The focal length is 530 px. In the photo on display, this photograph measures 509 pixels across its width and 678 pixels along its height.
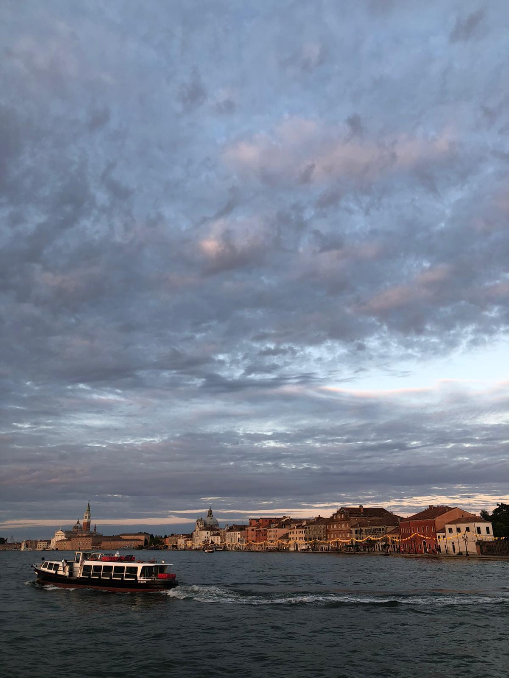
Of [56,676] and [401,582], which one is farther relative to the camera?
[401,582]

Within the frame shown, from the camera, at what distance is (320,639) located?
3306cm

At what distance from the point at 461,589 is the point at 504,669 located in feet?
98.5

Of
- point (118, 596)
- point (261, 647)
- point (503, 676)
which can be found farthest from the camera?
point (118, 596)

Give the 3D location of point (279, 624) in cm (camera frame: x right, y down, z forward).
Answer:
(182, 2058, 3825)

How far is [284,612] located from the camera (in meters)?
43.5

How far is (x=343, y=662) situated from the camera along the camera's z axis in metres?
27.9

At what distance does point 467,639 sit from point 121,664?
20100 millimetres

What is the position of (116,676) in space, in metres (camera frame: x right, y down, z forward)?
(-6.79, 16.65, 26.23)

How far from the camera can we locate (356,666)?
1067 inches

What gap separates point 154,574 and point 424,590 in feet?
94.3

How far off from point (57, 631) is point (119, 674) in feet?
45.9

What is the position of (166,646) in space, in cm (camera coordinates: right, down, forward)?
(-539, 1891, 3272)

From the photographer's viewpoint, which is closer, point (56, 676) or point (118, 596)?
point (56, 676)

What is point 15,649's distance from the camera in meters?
32.5

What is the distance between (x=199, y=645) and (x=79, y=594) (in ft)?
106

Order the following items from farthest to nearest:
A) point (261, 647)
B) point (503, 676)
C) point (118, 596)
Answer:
1. point (118, 596)
2. point (261, 647)
3. point (503, 676)

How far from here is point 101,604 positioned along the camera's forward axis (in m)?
50.9

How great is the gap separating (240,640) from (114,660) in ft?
26.5

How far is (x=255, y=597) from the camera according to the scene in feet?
174

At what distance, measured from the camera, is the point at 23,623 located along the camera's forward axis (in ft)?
137

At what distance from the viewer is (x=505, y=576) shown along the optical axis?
218 ft
